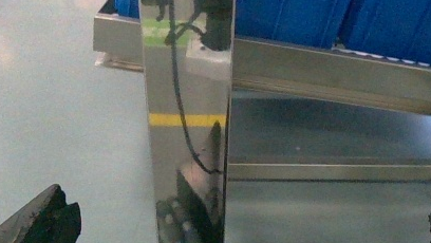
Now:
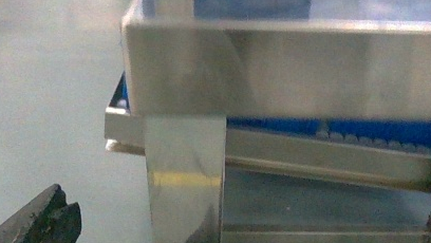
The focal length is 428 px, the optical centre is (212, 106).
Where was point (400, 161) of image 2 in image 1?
[426, 80]
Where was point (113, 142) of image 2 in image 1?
[105, 54]
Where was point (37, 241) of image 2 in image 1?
on the gripper
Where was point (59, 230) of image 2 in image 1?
on the gripper
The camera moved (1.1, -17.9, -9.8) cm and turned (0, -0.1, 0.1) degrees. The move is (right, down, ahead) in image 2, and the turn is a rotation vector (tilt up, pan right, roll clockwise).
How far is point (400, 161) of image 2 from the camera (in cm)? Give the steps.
Same point in image 1: (426, 80)
Lens distortion: small
Without the rotation = (426, 80) rotated by (0, 0.1, -0.1) degrees = (427, 80)
Disparity in y = 80 - 161 = -81 px
Pixels from centre = 80 - 106 = -26 px
Depth = (focal length * move down - pixels from centre * move ahead) / disparity = (428 * (-17.9) - (-26) * (-9.8)) / (-81) = (-7661.2 - 254.8) / (-81) = -7916 / (-81) = 97.7 cm
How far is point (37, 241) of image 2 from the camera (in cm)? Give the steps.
Same point in image 1: it moves with the camera, so can't triangulate
Depth by eye ≈ 8.1 cm
